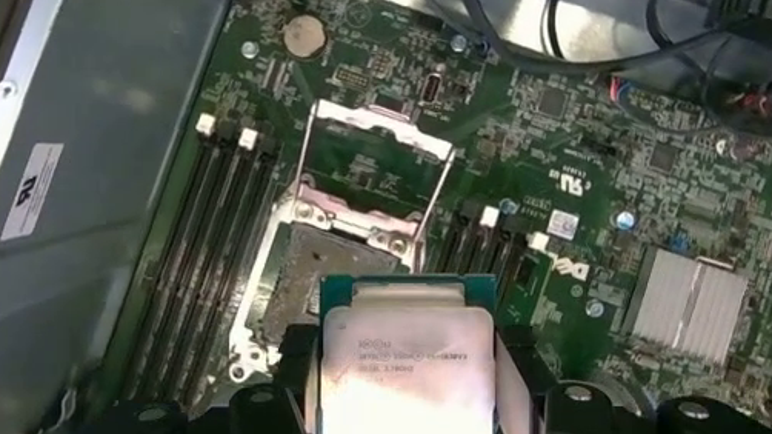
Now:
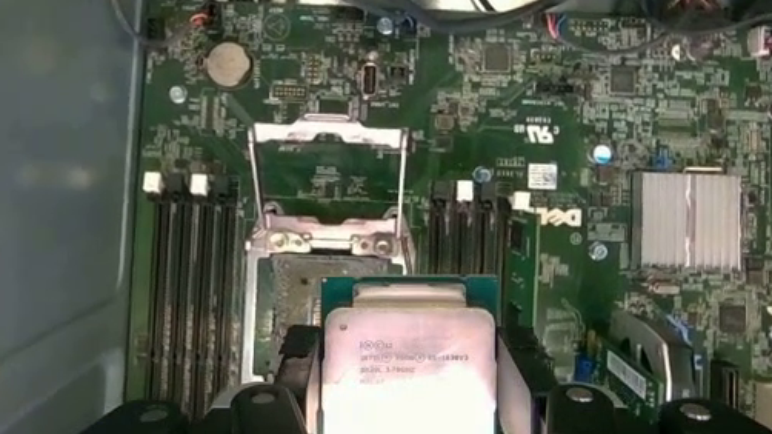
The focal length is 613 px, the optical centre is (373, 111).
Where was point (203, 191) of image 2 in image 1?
[250, 146]
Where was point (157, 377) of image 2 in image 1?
[156, 304]
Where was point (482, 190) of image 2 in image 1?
[505, 220]
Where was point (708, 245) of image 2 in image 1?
[699, 334]
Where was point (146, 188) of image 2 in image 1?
[199, 128]
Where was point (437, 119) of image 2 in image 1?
[481, 142]
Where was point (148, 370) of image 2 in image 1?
[149, 294]
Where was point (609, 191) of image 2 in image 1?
[621, 257]
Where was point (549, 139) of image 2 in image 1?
[579, 192]
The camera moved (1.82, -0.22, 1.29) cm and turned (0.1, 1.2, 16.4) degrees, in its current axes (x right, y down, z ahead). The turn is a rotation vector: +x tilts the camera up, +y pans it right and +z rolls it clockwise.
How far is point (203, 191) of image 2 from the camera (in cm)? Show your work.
Match in image 1: (250, 146)
Lens distortion: small
With the camera's turn undone = (250, 146) rotated by (-0.1, -1.2, -16.4) degrees = (252, 182)
Parallax in x = 252 - 203 = 49 px
Pixels from centre = 252 - 373 = -121 px
Depth = (focal length · move right - pixels from centre · move ahead) / parallax = (613 · 1.82 - (-121) · 1.29) / 49 = (1115.66 - (-156.09)) / 49 = 1271.75 / 49 = 26.0 cm
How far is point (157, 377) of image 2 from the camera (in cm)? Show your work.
Match in image 1: (156, 304)
Lens distortion: small
With the camera's turn undone = (156, 304) rotated by (-0.1, -1.2, -16.4) degrees = (206, 362)
Parallax in x = 206 - 157 = 49 px
Pixels from centre = 206 - 373 = -167 px
Depth = (focal length · move right - pixels from centre · move ahead) / parallax = (613 · 1.82 - (-167) · 1.29) / 49 = (1115.66 - (-215.43)) / 49 = 1331.09 / 49 = 27.2 cm
